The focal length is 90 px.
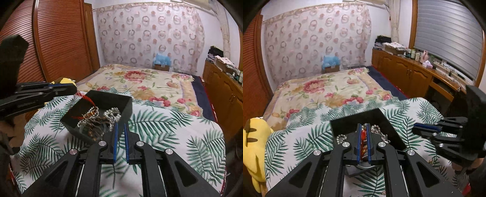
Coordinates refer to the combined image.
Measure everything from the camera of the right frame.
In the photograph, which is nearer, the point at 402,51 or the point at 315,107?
the point at 315,107

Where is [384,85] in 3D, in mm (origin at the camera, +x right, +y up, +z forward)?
(225, 193, 1022)

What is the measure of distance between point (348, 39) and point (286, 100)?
1.64 m

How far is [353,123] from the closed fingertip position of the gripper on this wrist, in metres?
0.10

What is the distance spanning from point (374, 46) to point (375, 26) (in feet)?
1.70

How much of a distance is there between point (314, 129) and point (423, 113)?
0.38m

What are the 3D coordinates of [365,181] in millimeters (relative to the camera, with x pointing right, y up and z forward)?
(3, -168, 148)

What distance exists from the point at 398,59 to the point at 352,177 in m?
1.69

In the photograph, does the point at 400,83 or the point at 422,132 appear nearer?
the point at 422,132

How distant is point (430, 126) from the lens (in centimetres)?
14.3

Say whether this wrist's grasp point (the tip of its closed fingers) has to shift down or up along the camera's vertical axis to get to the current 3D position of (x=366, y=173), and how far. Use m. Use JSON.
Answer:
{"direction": "down", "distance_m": 0.120}

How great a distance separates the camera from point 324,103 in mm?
730

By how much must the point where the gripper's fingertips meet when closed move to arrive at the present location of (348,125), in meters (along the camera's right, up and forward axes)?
(-0.038, -0.020, 0.097)

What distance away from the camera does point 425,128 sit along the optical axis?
0.14 metres

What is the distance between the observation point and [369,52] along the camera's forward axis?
2.00 m

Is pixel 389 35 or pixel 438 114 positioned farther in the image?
pixel 389 35

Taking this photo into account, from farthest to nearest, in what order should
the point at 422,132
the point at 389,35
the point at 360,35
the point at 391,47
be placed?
the point at 389,35 > the point at 360,35 > the point at 391,47 > the point at 422,132

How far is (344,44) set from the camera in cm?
163.9

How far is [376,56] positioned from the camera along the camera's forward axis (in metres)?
1.93

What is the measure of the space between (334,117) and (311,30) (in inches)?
69.50

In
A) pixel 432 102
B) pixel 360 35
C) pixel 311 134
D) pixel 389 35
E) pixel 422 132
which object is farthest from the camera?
pixel 389 35

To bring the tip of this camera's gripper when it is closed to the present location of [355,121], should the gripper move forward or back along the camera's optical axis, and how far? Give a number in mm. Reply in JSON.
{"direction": "forward", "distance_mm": 99}

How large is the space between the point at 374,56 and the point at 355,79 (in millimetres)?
1271

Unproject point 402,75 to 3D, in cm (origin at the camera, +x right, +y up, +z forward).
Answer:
(65.3, 46.6, 144.9)

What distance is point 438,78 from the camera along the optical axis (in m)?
0.88

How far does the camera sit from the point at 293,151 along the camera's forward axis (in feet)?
0.56

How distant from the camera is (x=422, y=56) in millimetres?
1184
